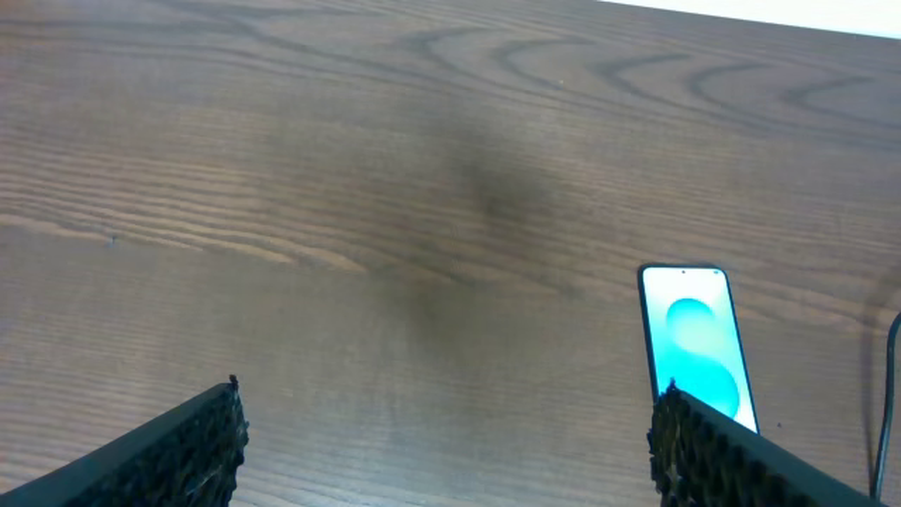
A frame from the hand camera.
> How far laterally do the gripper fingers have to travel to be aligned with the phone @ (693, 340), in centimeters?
19.2 right
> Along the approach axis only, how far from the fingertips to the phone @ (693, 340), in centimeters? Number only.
22.8
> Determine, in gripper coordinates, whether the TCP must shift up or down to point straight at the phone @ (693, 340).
down
